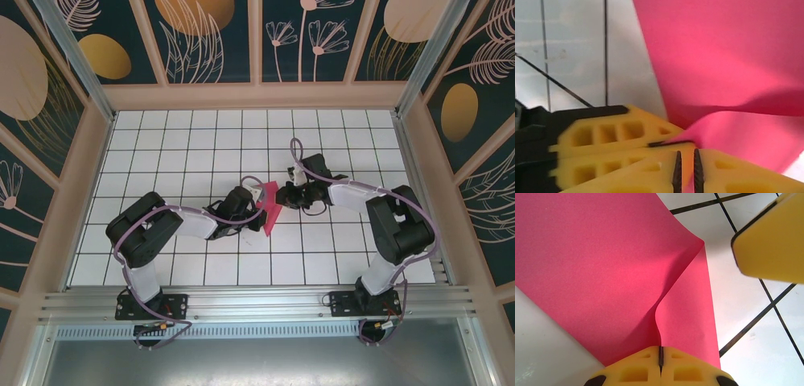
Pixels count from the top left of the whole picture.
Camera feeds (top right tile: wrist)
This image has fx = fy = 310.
Please estimate the fingertips' distance from the sheet at <743, 3>. Measure in cm. Digits only.
6.7

